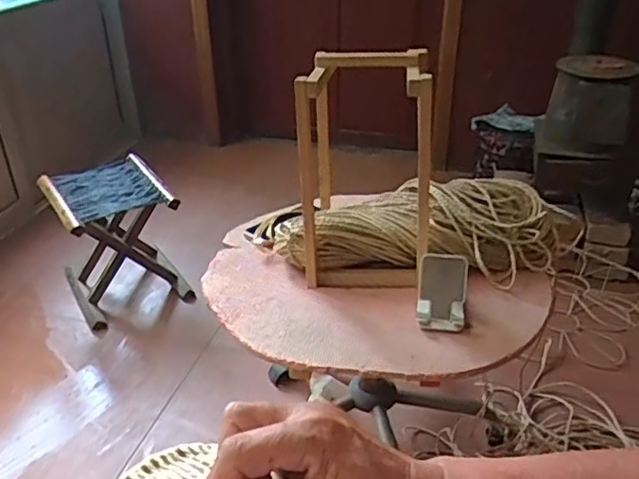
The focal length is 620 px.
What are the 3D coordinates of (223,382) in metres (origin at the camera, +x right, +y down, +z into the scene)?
(-0.201, 0.300, 1.306)

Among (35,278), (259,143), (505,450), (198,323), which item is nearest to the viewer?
(505,450)

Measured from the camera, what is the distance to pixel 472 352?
0.828 meters

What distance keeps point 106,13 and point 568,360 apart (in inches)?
69.61

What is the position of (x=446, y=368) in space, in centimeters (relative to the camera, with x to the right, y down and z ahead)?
(16.4, 16.7, 79.7)

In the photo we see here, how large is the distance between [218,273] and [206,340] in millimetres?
508

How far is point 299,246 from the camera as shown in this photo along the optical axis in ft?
3.166

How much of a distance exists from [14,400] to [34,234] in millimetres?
609

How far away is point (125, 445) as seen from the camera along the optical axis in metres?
1.201

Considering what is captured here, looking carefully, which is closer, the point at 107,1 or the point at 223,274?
the point at 223,274

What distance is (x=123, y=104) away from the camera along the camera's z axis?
7.339 feet

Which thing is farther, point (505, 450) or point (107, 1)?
point (107, 1)

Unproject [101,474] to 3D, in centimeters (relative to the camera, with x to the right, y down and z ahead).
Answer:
(-40.2, 43.4, 114.9)

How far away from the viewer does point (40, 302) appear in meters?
1.580

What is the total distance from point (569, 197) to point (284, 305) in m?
1.127

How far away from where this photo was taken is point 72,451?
1199mm

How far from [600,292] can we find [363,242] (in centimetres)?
83.0

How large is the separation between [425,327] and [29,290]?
3.858 feet

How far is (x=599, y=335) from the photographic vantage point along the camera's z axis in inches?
55.92

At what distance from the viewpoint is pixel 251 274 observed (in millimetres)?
1012

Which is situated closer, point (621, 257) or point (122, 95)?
point (621, 257)

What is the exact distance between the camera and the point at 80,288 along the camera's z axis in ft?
5.198

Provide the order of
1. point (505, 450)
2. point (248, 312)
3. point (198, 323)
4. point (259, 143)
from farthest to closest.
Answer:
point (259, 143) > point (198, 323) > point (505, 450) > point (248, 312)
